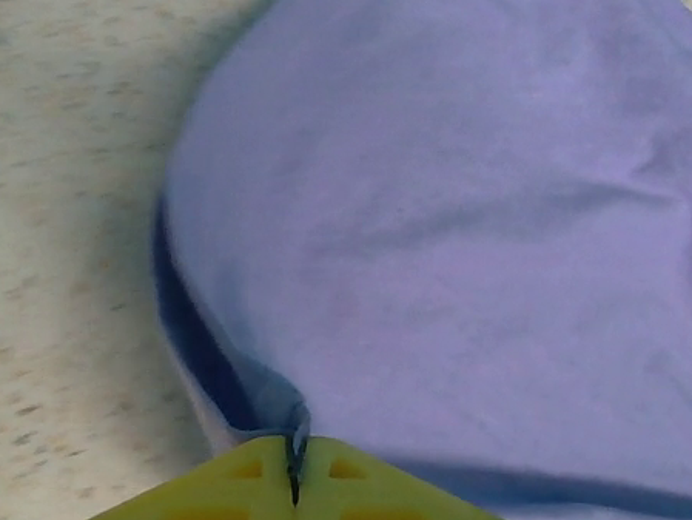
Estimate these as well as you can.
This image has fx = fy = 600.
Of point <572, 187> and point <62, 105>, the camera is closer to point <62, 105>.
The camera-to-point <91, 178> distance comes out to 0.182 metres.
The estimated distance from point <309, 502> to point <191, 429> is 0.135 metres.
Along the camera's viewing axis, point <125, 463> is 0.181 metres out.
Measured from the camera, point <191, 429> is 0.193 metres away.
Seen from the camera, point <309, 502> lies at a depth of 0.070 metres.
